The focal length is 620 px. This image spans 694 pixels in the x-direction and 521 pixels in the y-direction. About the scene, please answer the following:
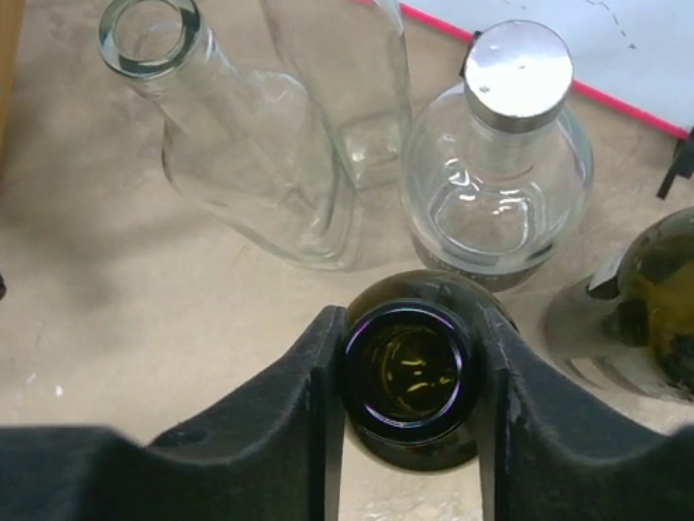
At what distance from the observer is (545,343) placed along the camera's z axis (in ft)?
1.23

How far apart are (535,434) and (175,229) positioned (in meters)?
0.40

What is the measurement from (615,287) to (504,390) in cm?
14.6

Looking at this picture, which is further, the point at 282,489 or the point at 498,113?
the point at 498,113

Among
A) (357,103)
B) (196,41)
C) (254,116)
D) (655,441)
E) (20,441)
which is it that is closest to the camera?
(20,441)

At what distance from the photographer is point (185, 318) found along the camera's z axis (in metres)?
0.43

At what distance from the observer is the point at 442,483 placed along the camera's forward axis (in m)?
0.38

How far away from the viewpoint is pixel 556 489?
63 mm

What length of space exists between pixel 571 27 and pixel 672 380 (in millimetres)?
252

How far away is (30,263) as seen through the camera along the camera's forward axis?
1.487 ft

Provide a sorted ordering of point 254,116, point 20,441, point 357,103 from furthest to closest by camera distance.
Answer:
point 357,103
point 254,116
point 20,441

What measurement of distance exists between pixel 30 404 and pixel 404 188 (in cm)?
30.9

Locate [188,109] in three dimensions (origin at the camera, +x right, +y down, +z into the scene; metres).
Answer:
(-0.048, -0.046, 0.194)

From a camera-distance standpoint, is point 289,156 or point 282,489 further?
point 289,156

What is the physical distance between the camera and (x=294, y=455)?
8.5 centimetres

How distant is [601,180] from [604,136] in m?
0.03

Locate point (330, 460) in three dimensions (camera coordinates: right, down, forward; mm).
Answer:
(-3, 38, 116)

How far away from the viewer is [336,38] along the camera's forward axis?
9.82 inches

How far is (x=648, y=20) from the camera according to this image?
34.1 cm

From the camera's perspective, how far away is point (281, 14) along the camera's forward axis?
238 millimetres

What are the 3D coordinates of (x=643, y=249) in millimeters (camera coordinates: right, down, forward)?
(107, -4, 210)

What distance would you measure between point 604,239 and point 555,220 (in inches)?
6.09

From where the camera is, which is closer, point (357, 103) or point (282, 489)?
point (282, 489)
